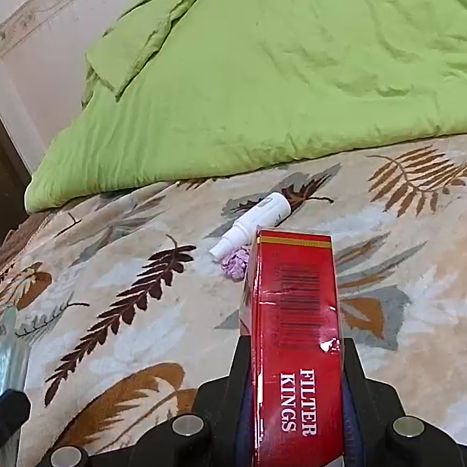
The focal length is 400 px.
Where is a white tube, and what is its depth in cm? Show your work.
Location: (271, 209)
Opposite edges: (211, 255), (286, 199)
Apparent size = √((286 - 211)² + (255 - 199)²) = 94 px
Actual size ≈ 9.8 cm
Distance = focal length · actual size / apparent size = 400 · 9.8 / 94 = 41.7 cm
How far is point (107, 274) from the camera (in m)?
0.424
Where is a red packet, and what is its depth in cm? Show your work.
Location: (289, 313)
Opposite edges: (253, 390), (340, 384)
Apparent size = √((340 - 253)² + (390 - 384)²) = 87 px
Actual size ≈ 2.1 cm
Distance = focal length · actual size / apparent size = 400 · 2.1 / 87 = 9.7 cm
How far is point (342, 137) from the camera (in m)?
0.511
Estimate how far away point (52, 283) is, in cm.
48.8
